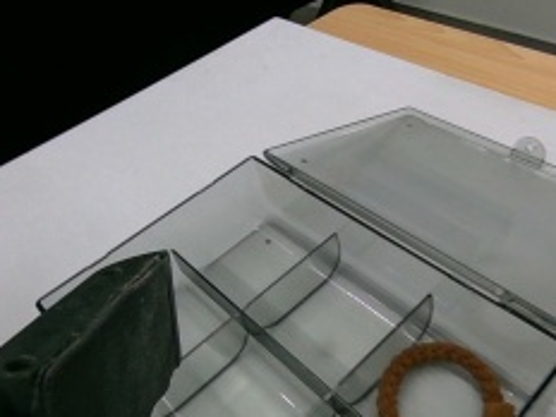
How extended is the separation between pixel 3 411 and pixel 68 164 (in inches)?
14.34

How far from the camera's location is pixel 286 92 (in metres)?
0.405

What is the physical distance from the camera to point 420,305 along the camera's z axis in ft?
0.674

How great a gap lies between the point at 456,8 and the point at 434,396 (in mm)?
1467

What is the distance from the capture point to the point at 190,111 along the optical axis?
41.5cm

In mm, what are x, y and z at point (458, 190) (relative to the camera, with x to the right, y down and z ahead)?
(102, -10, 283)

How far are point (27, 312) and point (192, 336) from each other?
4.01 inches

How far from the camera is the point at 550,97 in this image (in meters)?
0.362

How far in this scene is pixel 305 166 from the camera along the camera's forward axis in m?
0.331

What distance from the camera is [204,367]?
23.9 centimetres

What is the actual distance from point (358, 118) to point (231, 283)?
15.2cm

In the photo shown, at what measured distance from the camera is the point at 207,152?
1.222ft

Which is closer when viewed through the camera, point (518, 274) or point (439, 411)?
point (439, 411)

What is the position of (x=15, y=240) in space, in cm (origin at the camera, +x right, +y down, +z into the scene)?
(-16.0, 2.1, 35.0)

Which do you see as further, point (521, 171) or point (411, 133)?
point (411, 133)

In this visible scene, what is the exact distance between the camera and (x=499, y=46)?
427 mm

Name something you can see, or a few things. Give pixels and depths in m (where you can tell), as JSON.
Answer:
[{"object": "brown braided ring", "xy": [444, 403]}, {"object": "compartment box", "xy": [334, 331], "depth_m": 0.235}]

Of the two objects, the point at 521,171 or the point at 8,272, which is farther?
the point at 8,272
